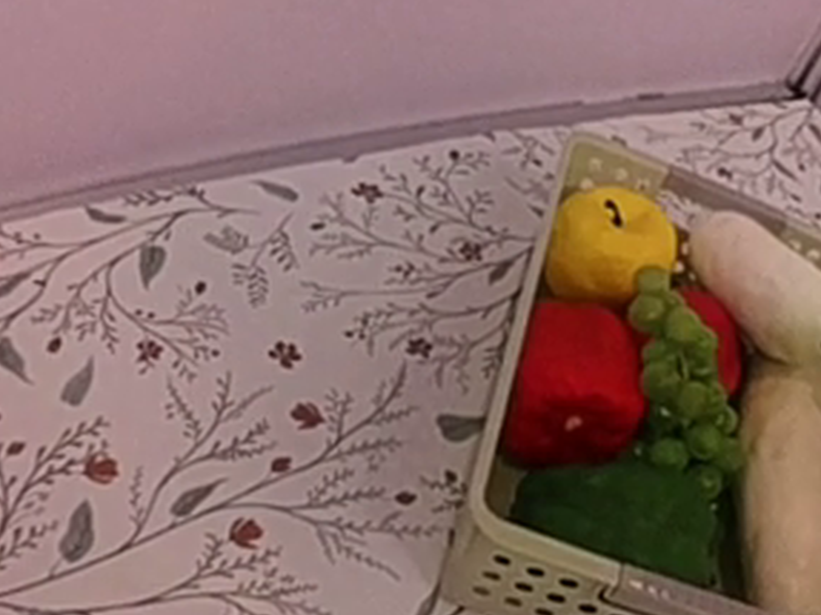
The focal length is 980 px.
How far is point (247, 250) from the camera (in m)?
0.529
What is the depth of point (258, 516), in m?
0.431
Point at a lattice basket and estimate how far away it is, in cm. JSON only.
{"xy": [550, 590], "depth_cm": 40.5}
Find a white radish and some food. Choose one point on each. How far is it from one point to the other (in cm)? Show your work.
White radish: at (785, 304), depth: about 49.6 cm
Food: at (613, 233), depth: about 53.3 cm
Offset in the image plane: about 9.7 cm
Depth offset = 53.3 - 49.6 = 3.7 cm
Straight-line distance = sqrt(offset in the image plane^2 + depth offset^2) = sqrt(9.7^2 + 3.7^2) = 10.4 cm
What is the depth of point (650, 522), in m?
0.417
